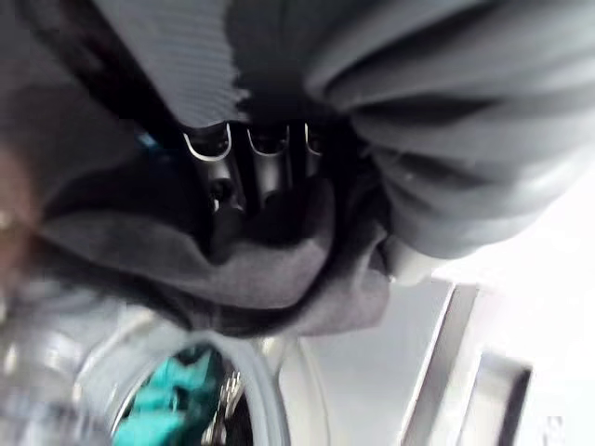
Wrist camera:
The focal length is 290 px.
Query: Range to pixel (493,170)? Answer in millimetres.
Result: around 62 mm
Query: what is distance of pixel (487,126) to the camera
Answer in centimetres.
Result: around 5.6 cm
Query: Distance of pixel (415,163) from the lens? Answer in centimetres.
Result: around 7.1 cm
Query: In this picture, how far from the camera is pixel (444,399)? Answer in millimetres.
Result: around 212 mm
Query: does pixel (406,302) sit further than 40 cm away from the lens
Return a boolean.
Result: false
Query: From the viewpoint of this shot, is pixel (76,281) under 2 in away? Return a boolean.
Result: false
